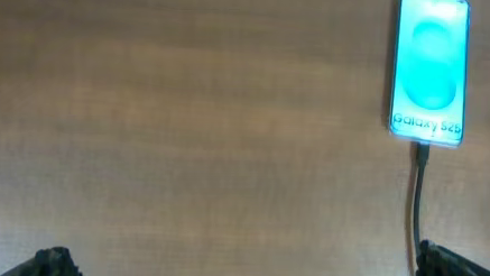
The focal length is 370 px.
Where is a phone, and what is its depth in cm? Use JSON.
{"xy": [433, 23], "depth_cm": 35.0}
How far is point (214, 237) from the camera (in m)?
0.302
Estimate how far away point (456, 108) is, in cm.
33.5
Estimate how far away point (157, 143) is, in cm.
31.2
